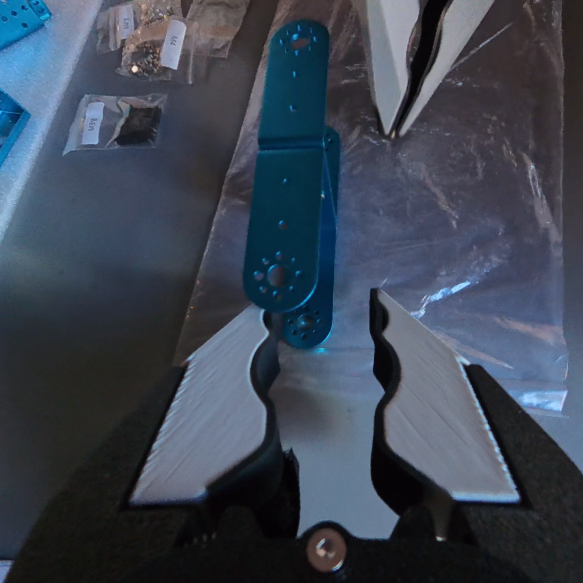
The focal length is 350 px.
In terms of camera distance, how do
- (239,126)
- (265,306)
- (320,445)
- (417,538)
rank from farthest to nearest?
(239,126) > (320,445) > (265,306) > (417,538)

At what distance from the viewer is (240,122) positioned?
221 millimetres

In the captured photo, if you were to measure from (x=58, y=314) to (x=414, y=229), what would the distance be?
0.189 metres

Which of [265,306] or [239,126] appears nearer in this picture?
[265,306]

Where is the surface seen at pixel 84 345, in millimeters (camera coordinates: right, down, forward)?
(-102, 29, 187)

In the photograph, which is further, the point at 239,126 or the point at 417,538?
the point at 239,126

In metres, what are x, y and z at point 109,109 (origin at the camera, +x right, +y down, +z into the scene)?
(-0.108, -0.109, 0.242)

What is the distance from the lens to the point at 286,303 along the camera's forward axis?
4.42 inches

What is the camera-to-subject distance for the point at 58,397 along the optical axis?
0.179 m

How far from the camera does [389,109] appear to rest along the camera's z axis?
0.176 meters

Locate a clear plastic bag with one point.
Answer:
[454, 225]

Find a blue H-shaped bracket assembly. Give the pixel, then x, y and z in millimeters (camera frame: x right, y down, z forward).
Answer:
(284,216), at (-1, -25, 123)

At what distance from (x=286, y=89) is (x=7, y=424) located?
0.199 metres

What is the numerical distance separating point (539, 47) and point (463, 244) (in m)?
0.134

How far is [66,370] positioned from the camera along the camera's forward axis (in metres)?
0.183

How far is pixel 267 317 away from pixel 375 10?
13.3cm

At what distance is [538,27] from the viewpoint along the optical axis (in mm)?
203

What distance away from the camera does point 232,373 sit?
9.1 cm

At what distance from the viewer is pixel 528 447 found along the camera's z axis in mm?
63
